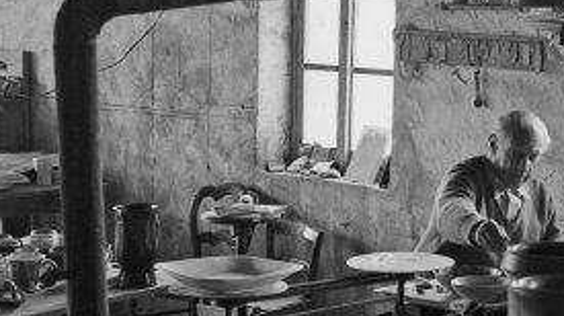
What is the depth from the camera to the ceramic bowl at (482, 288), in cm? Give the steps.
Edge pixels: (450, 288), (508, 287)
True span across the line of sight ≈ 22.4 cm
Span in pixels = √((508 − 450)² + (288 − 287)²) = 58 px
Focal length ≈ 1480 px
Distance = focal length × true span / span in pixels = 1480 × 22.4 / 58 = 571.6 cm
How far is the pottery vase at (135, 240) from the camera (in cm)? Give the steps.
Edge pixels: (135, 201), (135, 288)
True span across the line of sight ≈ 39.7 cm
Span in pixels = 288 − 201 = 87 px
Distance = focal length × true span / span in pixels = 1480 × 39.7 / 87 = 675.4 cm
